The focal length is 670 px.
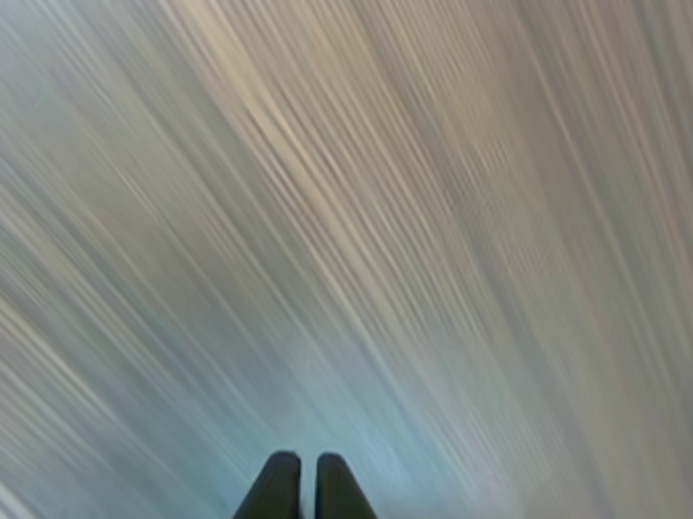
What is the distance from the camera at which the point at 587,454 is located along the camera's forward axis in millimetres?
310

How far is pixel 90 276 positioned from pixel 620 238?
20.8 centimetres

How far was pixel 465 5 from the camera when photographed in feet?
0.72

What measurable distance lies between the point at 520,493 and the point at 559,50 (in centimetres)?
18.8

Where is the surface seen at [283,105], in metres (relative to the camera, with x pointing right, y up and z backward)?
(-0.020, 0.048, -0.203)

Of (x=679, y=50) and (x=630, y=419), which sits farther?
(x=630, y=419)

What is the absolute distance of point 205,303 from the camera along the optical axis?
0.21 meters

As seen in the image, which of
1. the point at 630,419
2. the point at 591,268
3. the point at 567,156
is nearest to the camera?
the point at 567,156

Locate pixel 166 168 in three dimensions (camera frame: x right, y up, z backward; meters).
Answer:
(-0.053, 0.027, -0.194)

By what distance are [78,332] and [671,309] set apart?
252mm

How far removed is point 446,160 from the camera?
0.23 metres

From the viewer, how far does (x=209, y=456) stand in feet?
0.75

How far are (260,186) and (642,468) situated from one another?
0.24 m

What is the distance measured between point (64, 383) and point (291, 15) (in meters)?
0.13

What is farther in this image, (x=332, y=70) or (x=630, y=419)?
(x=630, y=419)

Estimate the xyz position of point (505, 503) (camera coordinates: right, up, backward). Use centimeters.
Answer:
(7.0, -10.8, -29.6)

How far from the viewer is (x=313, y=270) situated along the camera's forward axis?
0.22m

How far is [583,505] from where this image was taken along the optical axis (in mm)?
319

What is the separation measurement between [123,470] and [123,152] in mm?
105

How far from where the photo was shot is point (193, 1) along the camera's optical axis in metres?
0.18

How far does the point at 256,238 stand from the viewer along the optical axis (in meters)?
0.21

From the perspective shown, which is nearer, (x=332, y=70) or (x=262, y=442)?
(x=332, y=70)

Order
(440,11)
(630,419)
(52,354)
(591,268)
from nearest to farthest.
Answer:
(52,354)
(440,11)
(591,268)
(630,419)
